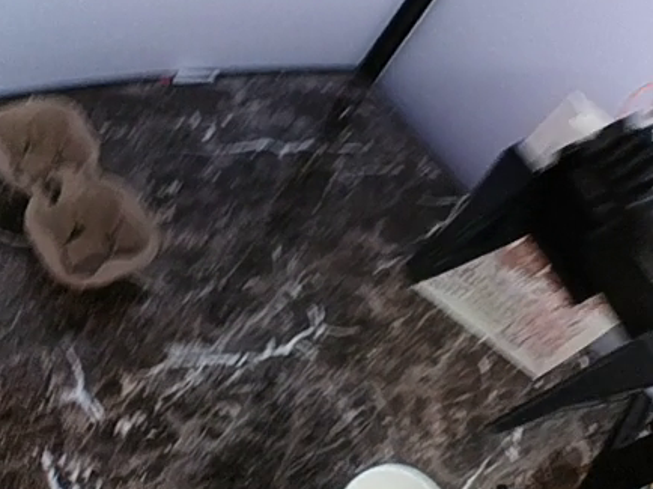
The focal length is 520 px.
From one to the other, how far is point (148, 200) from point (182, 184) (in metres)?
0.048

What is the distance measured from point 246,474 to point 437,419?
21.4 centimetres

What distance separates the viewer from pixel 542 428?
1.832ft

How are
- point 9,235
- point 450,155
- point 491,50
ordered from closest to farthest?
point 9,235 < point 491,50 < point 450,155

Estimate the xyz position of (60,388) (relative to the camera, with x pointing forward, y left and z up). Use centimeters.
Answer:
(35.0, 20.4, -10.9)

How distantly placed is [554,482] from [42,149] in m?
0.660

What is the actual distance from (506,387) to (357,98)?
1.642ft

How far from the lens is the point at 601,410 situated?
62.9 centimetres

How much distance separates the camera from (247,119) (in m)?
0.648

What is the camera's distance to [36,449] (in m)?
0.314

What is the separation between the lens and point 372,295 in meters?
0.565

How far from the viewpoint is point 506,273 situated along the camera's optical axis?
21.69 inches

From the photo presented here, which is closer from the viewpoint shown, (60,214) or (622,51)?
(60,214)

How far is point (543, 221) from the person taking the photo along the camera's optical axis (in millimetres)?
247

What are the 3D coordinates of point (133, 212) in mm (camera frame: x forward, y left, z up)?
(428, 168, 27)

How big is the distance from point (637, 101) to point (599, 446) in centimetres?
49.3

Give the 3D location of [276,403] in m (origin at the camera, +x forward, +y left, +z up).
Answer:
(0.431, 0.045, -0.137)

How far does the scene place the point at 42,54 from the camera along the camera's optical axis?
0.500 metres

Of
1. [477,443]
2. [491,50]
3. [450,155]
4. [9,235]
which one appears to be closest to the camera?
[9,235]

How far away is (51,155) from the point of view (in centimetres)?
46.4

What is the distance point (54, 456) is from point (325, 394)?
0.798ft

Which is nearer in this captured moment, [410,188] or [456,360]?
[456,360]

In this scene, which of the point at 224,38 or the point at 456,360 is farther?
the point at 224,38
